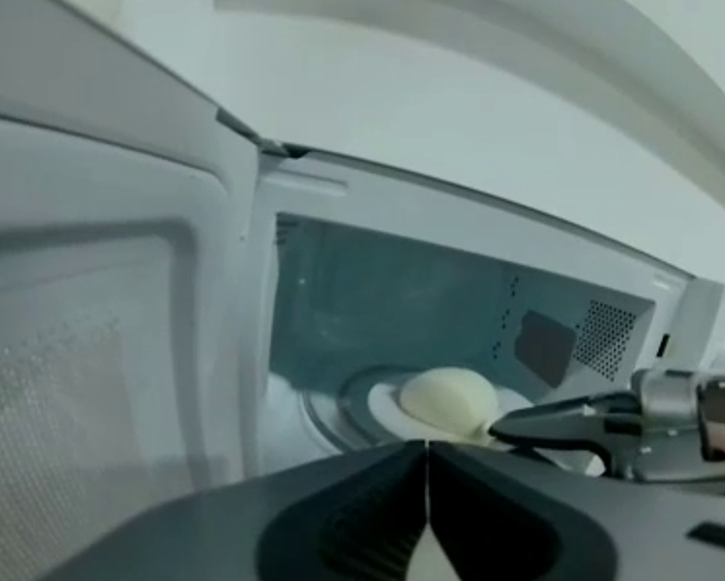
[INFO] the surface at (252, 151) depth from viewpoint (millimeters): 116
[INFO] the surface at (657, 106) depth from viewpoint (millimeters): 401
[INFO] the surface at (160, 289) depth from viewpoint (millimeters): 93
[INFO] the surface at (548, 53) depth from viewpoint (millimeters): 400
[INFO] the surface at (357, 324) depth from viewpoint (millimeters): 417
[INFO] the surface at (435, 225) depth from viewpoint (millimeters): 145
